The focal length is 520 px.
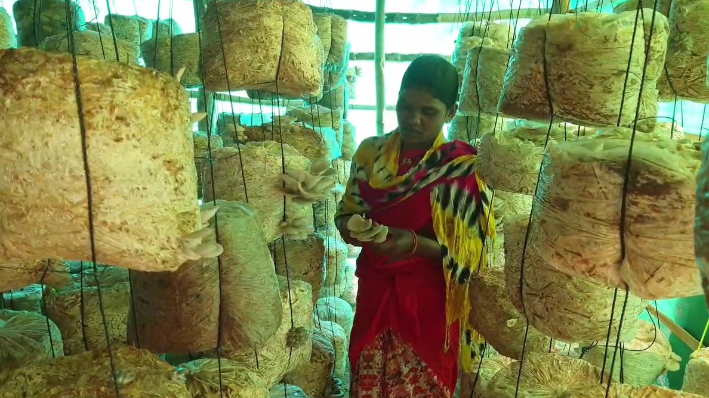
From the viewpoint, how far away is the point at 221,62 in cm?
106

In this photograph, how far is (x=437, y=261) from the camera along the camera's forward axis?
4.79ft

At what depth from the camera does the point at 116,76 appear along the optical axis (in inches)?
20.7

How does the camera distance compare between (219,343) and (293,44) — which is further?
(293,44)

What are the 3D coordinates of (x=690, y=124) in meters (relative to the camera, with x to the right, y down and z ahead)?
(1.48, -0.33, 2.27)

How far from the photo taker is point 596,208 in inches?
24.8

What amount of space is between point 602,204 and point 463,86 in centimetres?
117

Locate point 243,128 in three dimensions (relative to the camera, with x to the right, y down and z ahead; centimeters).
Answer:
(-34, -22, 159)

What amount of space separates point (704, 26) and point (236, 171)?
1005 mm

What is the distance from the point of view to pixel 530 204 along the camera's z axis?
2.09m

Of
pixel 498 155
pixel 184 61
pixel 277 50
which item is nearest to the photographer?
pixel 277 50

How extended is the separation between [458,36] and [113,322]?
1.85 metres

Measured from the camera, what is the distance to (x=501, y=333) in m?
1.34

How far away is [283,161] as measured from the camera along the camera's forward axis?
111 centimetres

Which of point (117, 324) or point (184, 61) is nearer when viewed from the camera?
point (117, 324)

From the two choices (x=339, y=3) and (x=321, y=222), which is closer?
(x=321, y=222)

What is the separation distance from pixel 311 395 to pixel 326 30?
1.42 metres

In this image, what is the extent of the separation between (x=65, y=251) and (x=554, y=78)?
781 mm

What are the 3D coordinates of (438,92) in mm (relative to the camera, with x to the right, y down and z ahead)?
(226, -287, 1402)

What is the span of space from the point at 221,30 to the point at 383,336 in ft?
3.06

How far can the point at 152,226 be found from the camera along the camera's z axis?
0.57 meters

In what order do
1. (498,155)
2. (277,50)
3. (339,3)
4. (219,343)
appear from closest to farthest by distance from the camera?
(219,343) → (277,50) → (498,155) → (339,3)

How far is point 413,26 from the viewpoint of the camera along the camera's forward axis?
4.11m
